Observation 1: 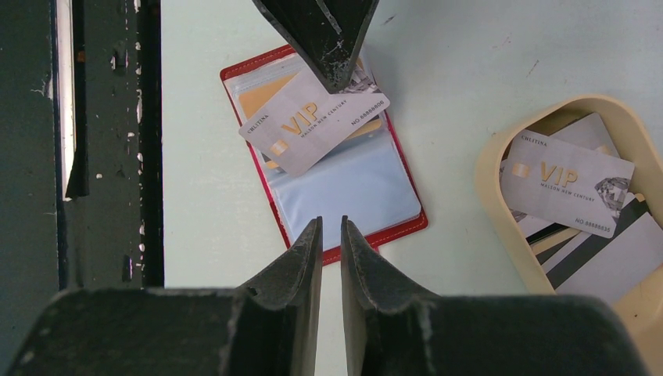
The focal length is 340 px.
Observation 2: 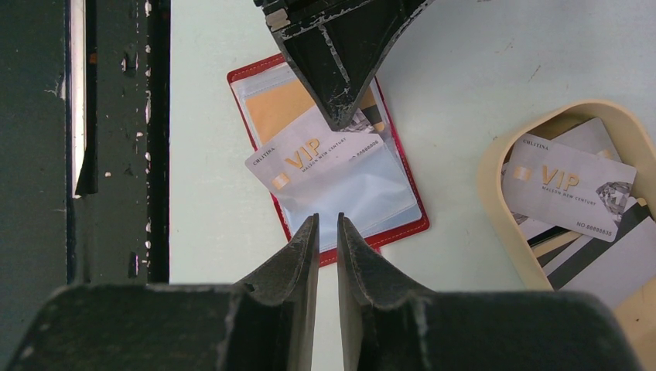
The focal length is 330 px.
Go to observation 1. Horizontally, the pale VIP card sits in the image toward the right.
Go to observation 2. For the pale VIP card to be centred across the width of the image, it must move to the left.
